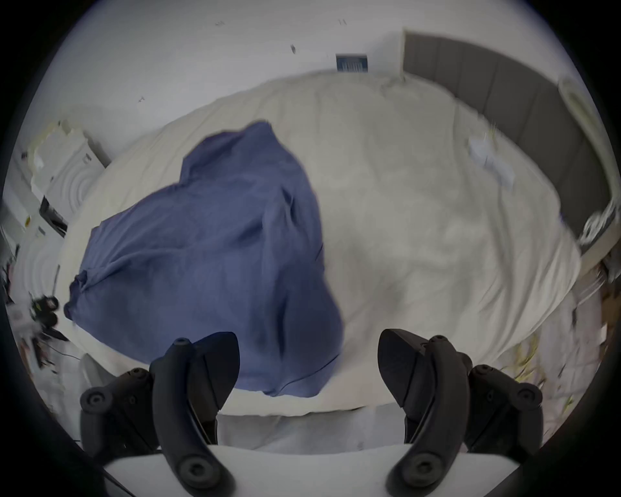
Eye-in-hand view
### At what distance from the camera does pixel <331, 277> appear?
Looks like 19.8 centimetres.

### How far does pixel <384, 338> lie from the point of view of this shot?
Close to 10.1 centimetres.

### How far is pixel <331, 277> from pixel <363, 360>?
That's roughly 9.4 centimetres.

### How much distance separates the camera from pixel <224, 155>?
29.4 centimetres or so.

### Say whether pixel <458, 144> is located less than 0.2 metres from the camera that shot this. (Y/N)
N

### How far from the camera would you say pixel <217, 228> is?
Close to 23.0 centimetres.

